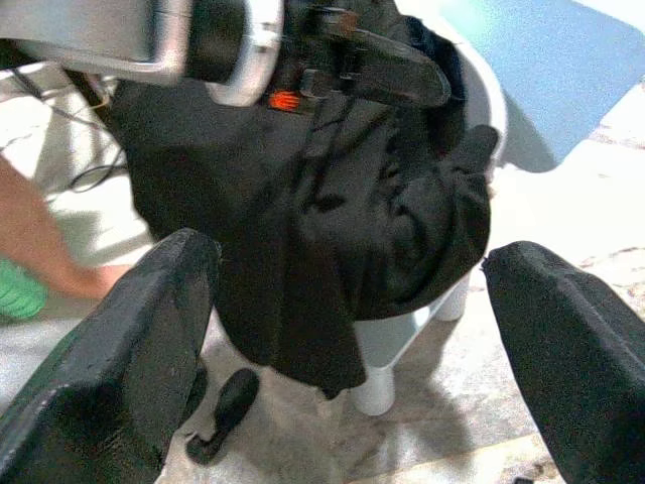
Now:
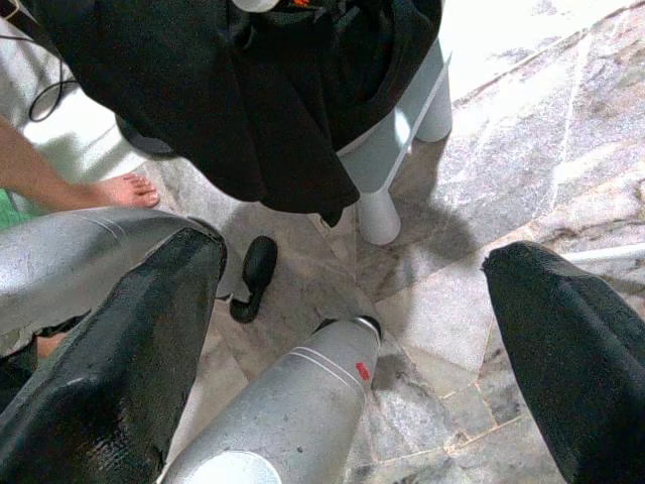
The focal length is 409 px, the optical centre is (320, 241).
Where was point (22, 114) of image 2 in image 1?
[64, 183]
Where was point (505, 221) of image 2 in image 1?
[505, 426]
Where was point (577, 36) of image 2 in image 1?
[593, 260]
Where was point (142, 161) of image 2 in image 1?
hidden
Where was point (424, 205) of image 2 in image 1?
[423, 383]
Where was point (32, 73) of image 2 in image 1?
[90, 152]
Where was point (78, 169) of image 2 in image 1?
[90, 246]
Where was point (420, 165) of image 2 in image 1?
[427, 342]
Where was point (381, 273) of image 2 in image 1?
[362, 448]
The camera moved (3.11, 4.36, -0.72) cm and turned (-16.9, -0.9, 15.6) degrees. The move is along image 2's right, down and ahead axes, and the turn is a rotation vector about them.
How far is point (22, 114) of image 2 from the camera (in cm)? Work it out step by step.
Match in image 1: (64, 183)
Lens distortion: small
Without the rotation = (64, 183) rotated by (16.9, 0.9, -15.6) degrees = (34, 131)
Disparity in y = 131 - 114 = 17 px
Pixels from centre = 131 - 241 = -110 px
Depth = (focal length × move down - pixels from centre × move ahead) / disparity = (409 × 4.36 - (-110) × (-0.72)) / 17 = (1783.24 - 79.2) / 17 = 1704.04 / 17 = 100.2 cm
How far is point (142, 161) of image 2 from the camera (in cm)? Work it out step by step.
Match in image 1: hidden, so can't triangulate
Depth ≈ 91.6 cm
